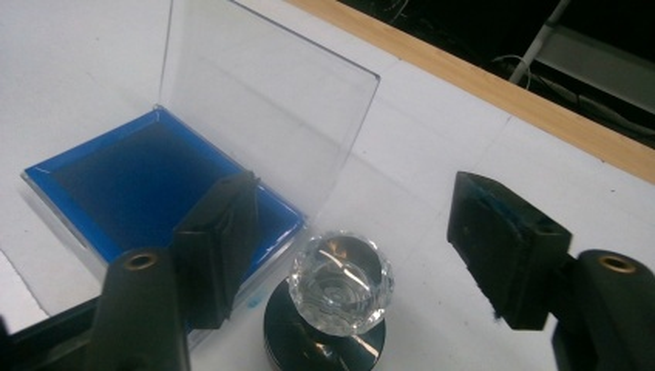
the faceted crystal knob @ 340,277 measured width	0.033 m
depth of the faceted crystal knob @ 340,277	0.105 m
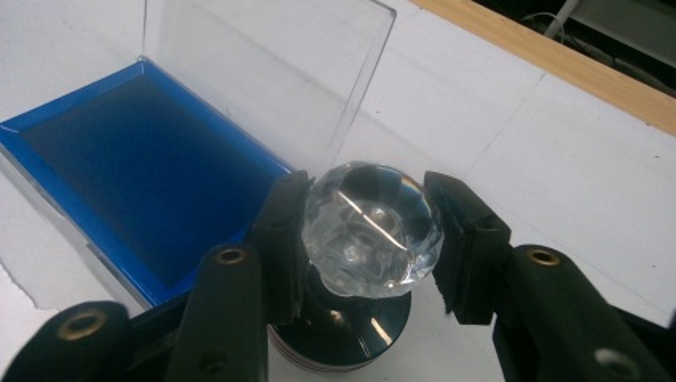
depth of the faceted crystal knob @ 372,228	0.080 m
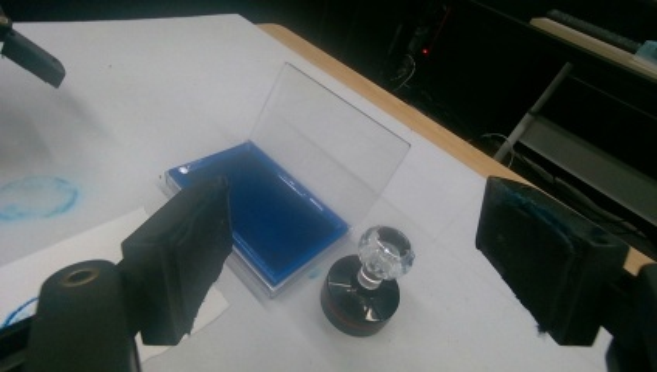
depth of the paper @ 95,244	0.229 m
